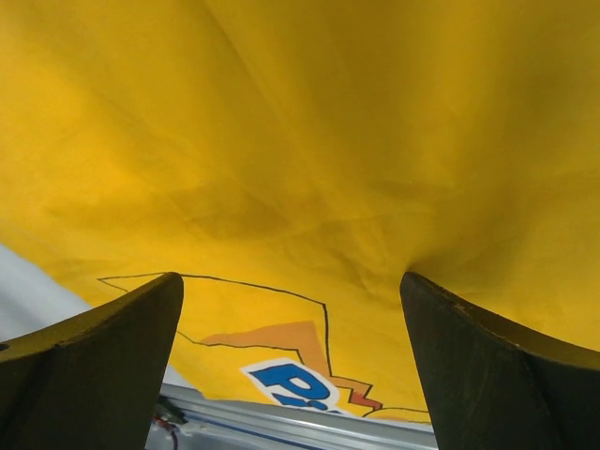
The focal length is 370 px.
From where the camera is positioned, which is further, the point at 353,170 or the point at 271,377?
the point at 271,377

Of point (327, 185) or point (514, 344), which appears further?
point (327, 185)

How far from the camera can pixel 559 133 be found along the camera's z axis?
102 mm

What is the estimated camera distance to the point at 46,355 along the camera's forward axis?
0.069 meters

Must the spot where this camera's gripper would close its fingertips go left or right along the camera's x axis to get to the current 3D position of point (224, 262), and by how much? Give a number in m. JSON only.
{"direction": "left", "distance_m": 0.038}

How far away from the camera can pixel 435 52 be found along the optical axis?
0.098 m

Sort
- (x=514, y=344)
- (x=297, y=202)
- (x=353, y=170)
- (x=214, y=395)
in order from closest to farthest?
(x=514, y=344), (x=353, y=170), (x=297, y=202), (x=214, y=395)

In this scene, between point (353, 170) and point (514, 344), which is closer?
point (514, 344)

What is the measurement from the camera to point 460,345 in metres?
0.096

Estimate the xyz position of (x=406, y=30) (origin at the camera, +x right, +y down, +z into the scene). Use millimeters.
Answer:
(28, -52, 96)

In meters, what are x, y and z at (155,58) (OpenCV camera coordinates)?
(-0.050, -0.059, 0.126)

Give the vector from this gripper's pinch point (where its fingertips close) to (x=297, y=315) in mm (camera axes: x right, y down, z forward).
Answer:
(2, 31, 67)

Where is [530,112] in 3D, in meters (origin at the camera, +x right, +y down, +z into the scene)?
(0.064, -0.032, 0.101)

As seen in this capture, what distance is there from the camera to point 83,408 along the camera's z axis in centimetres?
8.0

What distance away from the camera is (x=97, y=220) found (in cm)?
21.4

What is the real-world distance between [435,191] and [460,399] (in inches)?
2.61

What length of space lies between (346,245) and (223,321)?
0.428 feet

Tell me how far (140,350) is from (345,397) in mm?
212

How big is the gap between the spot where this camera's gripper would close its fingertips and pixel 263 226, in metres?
0.032

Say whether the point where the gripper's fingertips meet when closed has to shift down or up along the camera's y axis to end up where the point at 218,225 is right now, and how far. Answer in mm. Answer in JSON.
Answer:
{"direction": "up", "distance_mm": 21}

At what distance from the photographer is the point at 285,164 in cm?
14.1

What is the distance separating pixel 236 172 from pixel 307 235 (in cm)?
4.2

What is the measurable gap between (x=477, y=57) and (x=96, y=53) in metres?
0.128

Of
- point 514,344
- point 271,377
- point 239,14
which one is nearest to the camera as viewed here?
point 514,344

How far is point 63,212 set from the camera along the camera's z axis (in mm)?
219

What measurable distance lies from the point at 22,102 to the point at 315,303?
169mm

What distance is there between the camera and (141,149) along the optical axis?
0.527 feet
